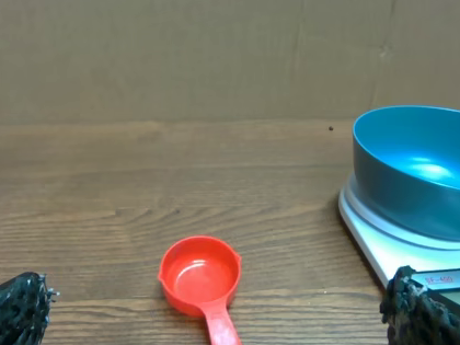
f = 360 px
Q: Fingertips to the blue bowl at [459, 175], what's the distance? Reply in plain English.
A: The separation between the fingertips and the blue bowl at [459, 175] measures 38cm.
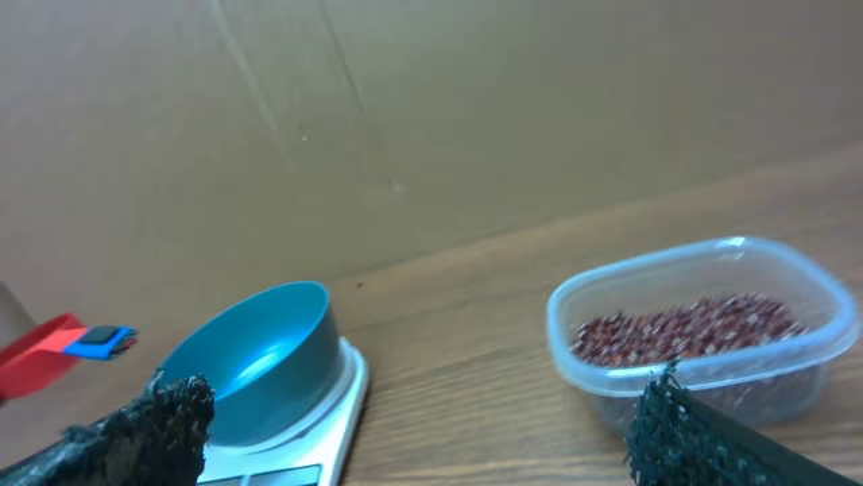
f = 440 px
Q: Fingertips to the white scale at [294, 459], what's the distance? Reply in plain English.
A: The separation between the fingertips and the white scale at [294, 459] measures 30cm.
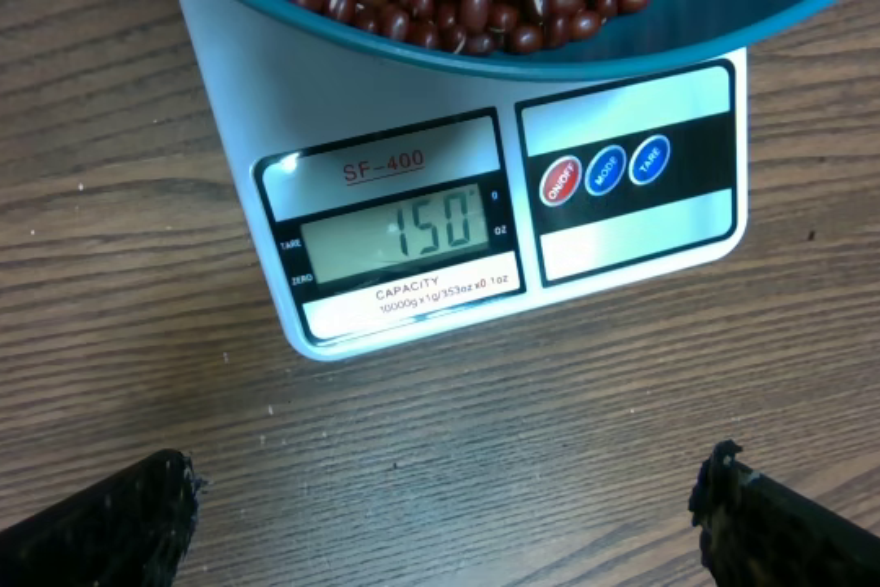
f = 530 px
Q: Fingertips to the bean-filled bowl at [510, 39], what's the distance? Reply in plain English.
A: The separation between the fingertips and the bean-filled bowl at [510, 39] measures 9cm.
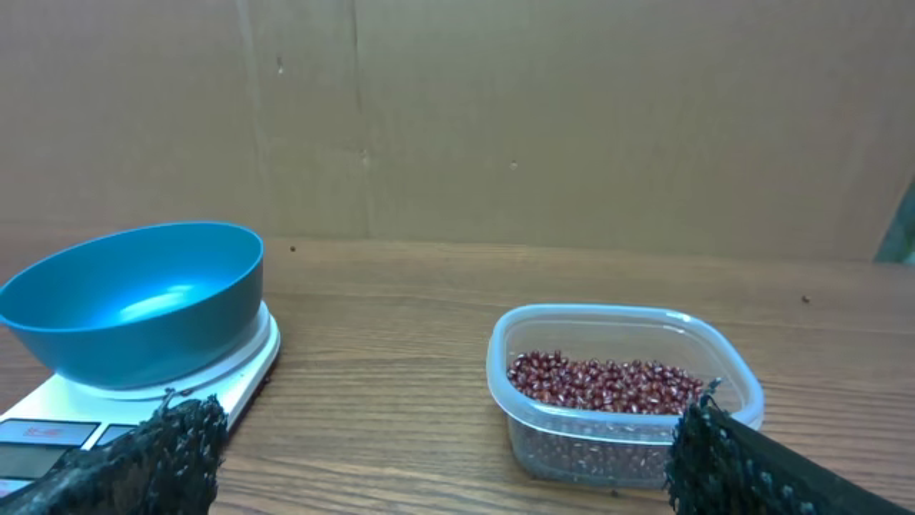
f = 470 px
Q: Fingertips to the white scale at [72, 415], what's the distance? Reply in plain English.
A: The separation between the fingertips and the white scale at [72, 415] measures 35cm.
